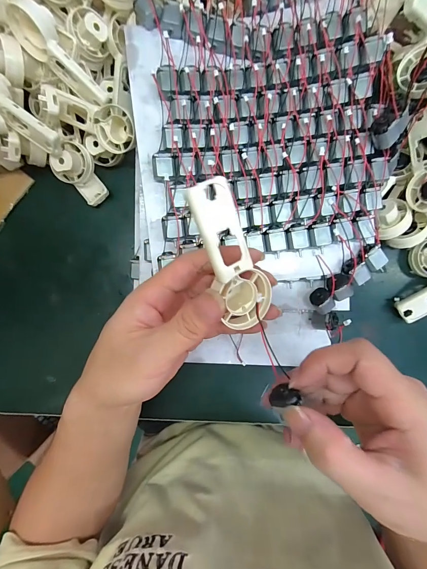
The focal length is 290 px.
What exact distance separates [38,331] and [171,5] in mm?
336

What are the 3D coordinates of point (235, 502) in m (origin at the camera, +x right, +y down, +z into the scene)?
(0.021, 0.204, 0.272)

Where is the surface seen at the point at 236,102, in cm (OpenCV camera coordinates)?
(2.0, -16.1, 25.7)

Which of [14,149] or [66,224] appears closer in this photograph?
[14,149]

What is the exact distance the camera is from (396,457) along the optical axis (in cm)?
15.2

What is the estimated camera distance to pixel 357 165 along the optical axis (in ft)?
0.838

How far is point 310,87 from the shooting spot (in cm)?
25.1

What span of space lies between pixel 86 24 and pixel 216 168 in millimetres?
175

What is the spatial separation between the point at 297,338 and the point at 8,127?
33.9cm

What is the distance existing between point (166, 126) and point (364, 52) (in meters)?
0.179

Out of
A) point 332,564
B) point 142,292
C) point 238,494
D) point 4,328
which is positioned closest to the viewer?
point 142,292

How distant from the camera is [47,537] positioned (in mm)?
251

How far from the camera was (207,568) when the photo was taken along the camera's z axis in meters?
0.193

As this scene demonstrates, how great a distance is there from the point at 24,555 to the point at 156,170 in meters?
0.342

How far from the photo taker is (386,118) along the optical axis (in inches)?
9.32

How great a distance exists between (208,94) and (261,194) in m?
0.098

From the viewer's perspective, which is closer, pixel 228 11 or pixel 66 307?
pixel 228 11

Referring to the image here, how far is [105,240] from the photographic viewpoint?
0.327 metres

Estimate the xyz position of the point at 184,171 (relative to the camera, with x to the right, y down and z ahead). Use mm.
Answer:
(-25, -98, 254)

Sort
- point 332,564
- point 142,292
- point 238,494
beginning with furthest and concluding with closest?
point 238,494 → point 332,564 → point 142,292

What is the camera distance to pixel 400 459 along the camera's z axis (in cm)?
15.0

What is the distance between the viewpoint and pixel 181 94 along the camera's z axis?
0.252 metres

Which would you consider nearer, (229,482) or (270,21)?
(270,21)
